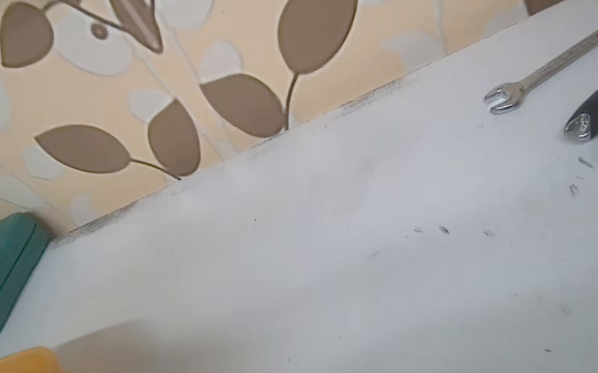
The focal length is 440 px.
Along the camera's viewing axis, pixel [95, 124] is 0.56 meters out.
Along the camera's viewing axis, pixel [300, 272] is 0.37 meters out.
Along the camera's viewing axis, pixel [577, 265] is 0.26 meters out.
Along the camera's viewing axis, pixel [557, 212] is 0.29 meters out.
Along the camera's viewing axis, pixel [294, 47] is 0.50 meters out.
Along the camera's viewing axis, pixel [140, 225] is 0.55 meters out.
